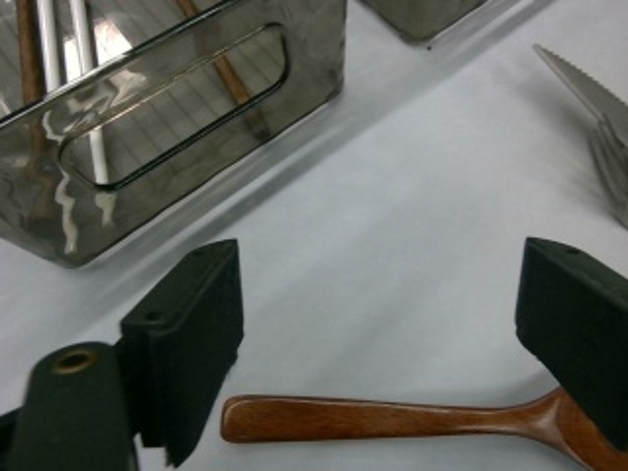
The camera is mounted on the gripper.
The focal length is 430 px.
The actual distance between the spot at pixel (460, 222) and the handle @ (373, 417) is close to 8.8 cm.
The distance between the lens and the spot at pixel (542, 230) is 17.8 cm.
The distance between the lens and the handle @ (373, 417) is 15.2 cm.
The straight-line distance between the spot at pixel (534, 260) and the spot at pixel (471, 352) is 8.5 cm.
The distance between the lens and the spot at pixel (460, 222) is 18.1 cm.
The vector from the spot at pixel (277, 28) to the spot at pixel (299, 377) has a length of 12.7 cm.
In camera coordinates, the spot at pixel (299, 377) has a depth of 16.4 cm.
